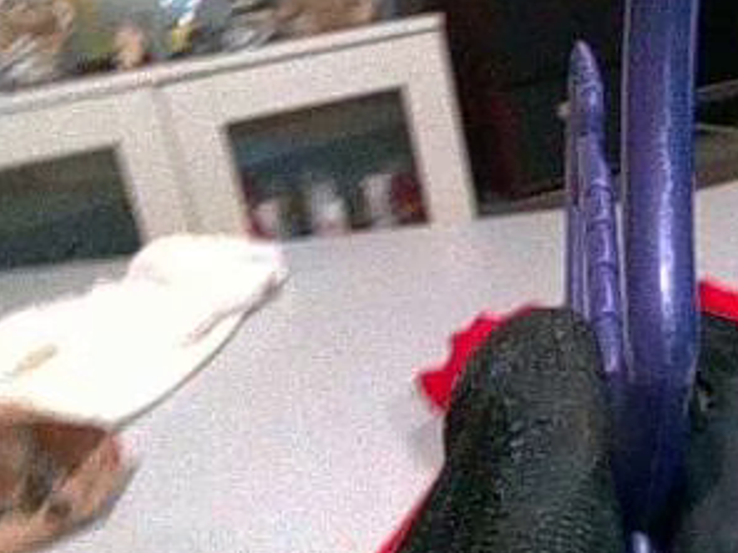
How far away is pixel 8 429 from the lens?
1.802 ft

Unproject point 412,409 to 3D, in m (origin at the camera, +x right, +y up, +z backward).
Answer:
(0.023, -0.073, -0.556)

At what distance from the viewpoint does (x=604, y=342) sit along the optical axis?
0.077 m

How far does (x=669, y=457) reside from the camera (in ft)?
0.224

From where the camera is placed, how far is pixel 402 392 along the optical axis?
584 mm

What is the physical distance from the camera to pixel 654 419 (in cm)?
6.9

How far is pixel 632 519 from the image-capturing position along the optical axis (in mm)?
69

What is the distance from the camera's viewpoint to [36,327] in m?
0.820

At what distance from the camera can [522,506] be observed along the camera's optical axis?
6.1cm

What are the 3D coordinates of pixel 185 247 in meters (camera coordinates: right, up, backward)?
(-0.154, 0.024, -0.900)

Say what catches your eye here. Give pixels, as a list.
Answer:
- purple hanger [639, 168]

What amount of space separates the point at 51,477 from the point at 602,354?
48.8 centimetres
